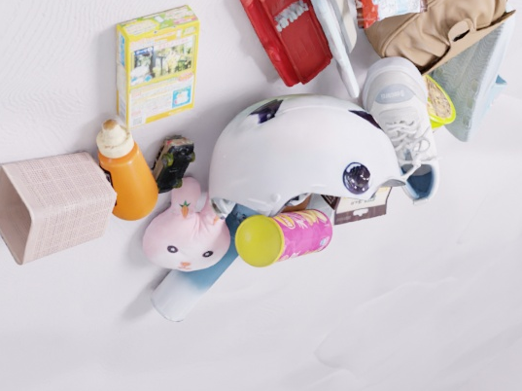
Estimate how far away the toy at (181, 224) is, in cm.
123.7
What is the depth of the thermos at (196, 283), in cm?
133.4
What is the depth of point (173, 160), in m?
1.12
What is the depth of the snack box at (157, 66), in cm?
99.3
